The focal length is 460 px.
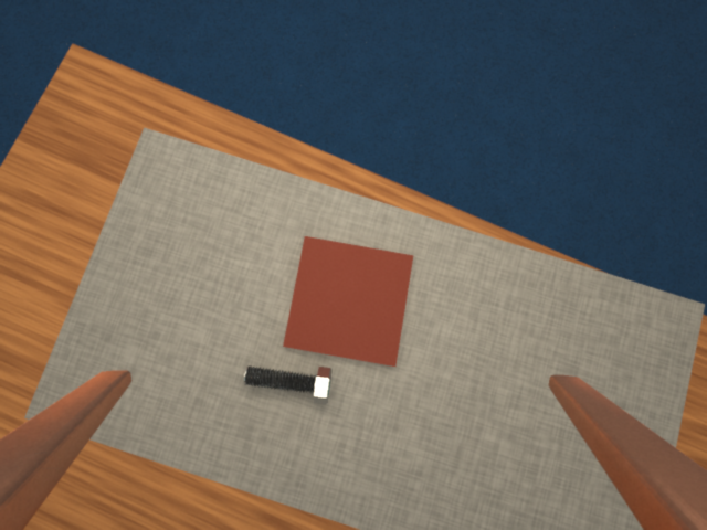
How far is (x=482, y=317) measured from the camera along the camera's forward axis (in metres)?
0.387

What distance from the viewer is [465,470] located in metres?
0.369

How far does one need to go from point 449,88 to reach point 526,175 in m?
0.276

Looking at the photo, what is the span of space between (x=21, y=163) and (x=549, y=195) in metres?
1.002

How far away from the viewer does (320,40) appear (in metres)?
1.111

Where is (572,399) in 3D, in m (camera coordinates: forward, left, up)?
(0.099, -0.047, -0.029)

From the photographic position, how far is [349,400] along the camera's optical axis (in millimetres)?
375

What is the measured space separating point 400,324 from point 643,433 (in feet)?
0.963

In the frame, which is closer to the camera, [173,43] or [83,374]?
[83,374]

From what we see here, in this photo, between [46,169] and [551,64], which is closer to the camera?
[46,169]

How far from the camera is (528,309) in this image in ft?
1.277

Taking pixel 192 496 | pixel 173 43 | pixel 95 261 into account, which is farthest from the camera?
pixel 173 43

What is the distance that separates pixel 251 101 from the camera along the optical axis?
1.084 metres

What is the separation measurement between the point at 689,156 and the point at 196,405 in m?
1.228

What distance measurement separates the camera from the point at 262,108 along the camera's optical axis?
108.2cm

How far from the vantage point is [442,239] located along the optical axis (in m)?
0.396

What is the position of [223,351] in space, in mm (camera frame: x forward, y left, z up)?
(378, 107, -71)
